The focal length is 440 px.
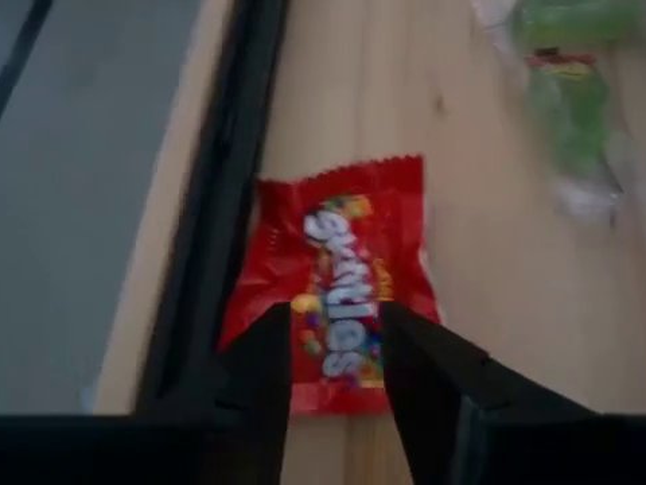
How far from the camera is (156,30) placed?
1.234 metres

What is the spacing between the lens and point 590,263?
143 millimetres

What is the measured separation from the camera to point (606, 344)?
0.441ft

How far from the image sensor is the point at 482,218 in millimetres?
150

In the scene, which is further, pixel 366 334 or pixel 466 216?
pixel 466 216

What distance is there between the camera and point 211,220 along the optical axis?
5.34 inches

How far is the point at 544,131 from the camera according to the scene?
0.514ft

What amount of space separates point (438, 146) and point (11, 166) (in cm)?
128.3

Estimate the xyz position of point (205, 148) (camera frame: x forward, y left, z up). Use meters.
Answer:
(0.144, 0.040, 0.031)

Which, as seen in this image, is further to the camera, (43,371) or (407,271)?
(43,371)

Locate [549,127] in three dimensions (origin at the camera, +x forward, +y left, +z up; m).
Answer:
(0.156, -0.078, 0.040)

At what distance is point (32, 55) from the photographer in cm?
122.5

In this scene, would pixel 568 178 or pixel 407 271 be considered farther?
pixel 568 178

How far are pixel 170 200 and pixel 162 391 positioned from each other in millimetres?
65

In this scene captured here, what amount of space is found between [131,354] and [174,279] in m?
0.029

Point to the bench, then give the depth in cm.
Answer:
(489, 310), 13.9 cm

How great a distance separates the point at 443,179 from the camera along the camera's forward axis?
156 millimetres

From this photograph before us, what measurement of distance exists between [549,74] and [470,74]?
0.089 ft
